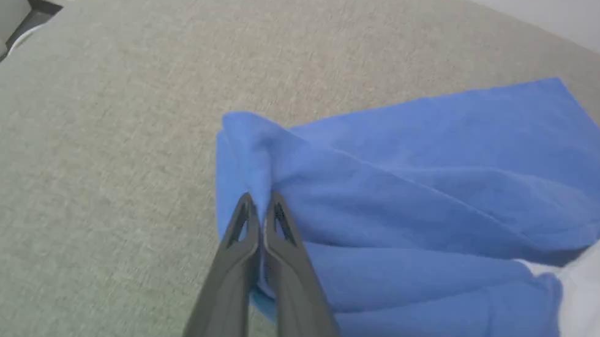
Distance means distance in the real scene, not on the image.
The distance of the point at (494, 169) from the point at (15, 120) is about 261mm.
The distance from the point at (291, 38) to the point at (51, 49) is 162mm.
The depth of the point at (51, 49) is 185mm.
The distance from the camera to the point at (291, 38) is 210mm.
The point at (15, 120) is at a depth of 153mm.
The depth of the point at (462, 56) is 233mm.
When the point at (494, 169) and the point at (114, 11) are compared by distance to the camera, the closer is the point at (494, 169).
